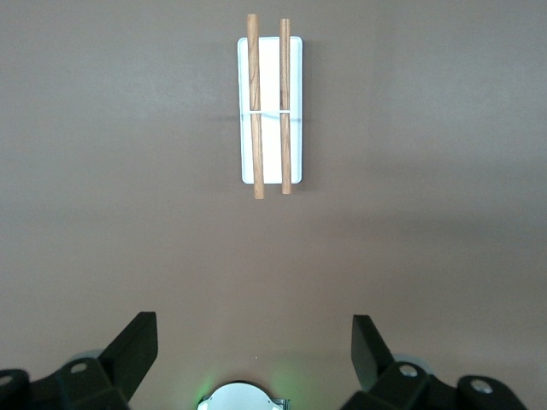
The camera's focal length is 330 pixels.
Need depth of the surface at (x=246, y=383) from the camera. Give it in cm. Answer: That's 71.2 cm.
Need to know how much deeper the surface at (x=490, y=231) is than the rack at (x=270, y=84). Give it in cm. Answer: It's 8.2 cm deeper.
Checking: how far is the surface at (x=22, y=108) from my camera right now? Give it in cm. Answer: Somewhere near 58.1 cm.
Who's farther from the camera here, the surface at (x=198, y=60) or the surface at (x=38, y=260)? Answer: The surface at (x=38, y=260) is the more distant one.
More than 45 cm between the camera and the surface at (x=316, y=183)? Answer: Yes
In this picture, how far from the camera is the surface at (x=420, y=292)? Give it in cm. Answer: Around 64.4 cm.
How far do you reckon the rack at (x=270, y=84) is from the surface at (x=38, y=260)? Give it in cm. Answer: I'd say 56.9 cm.
